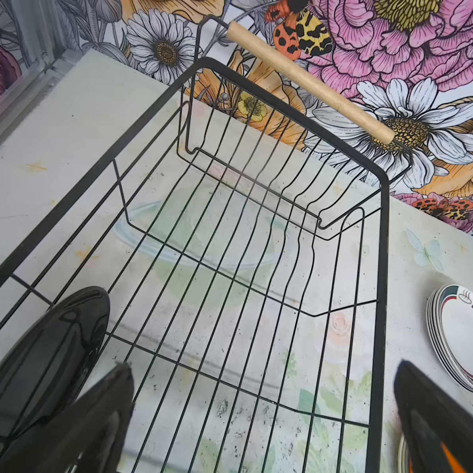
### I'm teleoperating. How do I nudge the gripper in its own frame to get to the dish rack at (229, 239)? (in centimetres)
left 5.2; down 11.3; forward 30.4

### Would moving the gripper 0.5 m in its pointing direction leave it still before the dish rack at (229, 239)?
No

